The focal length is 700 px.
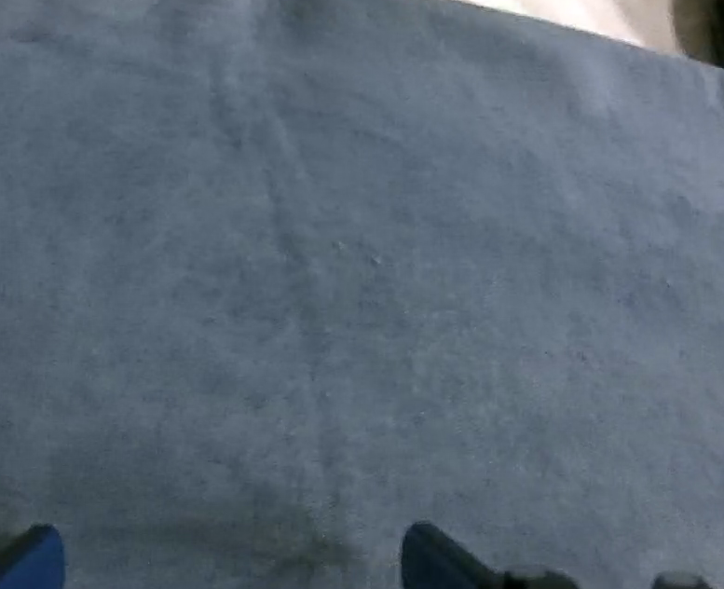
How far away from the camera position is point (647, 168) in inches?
9.55

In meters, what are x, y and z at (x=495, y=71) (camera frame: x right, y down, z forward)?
(0.048, -0.078, 0.232)

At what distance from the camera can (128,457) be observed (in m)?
0.148

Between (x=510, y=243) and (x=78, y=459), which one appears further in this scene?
(x=510, y=243)

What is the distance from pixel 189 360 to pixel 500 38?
0.166 meters

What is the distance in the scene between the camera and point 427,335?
184 mm

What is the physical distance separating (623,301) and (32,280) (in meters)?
0.176

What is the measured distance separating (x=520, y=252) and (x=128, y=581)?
0.142 meters

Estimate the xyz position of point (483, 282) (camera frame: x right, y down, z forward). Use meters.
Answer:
(0.035, -0.004, 0.196)

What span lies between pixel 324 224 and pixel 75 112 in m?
0.076

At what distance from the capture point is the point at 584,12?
1.302 feet

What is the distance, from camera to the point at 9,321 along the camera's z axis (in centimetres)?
15.0

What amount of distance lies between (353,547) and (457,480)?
3.3cm

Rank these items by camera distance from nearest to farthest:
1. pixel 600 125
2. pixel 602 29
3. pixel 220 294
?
pixel 220 294, pixel 600 125, pixel 602 29

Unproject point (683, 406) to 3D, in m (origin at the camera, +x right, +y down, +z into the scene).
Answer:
(0.106, 0.033, 0.205)

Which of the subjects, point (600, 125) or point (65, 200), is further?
point (600, 125)

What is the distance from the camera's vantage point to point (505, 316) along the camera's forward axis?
195mm

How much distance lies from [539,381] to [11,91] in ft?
0.558

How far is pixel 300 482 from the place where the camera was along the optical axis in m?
0.158

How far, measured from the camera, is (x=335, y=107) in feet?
0.668

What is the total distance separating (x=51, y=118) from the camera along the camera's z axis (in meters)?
0.174

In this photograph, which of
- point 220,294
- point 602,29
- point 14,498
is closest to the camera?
point 14,498

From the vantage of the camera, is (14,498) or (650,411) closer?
(14,498)
